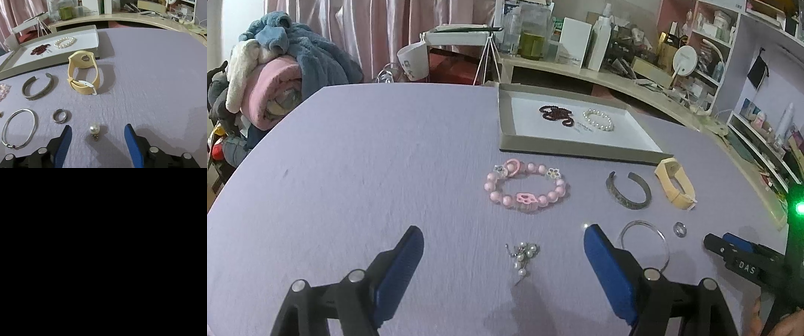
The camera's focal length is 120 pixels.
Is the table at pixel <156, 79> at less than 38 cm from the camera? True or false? True.
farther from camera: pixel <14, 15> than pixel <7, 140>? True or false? True.
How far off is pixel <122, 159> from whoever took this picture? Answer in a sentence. It's roughly 10.7 cm from the lens.
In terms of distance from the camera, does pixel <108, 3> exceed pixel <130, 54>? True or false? True.
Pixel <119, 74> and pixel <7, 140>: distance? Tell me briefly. Close to 21.7 cm.
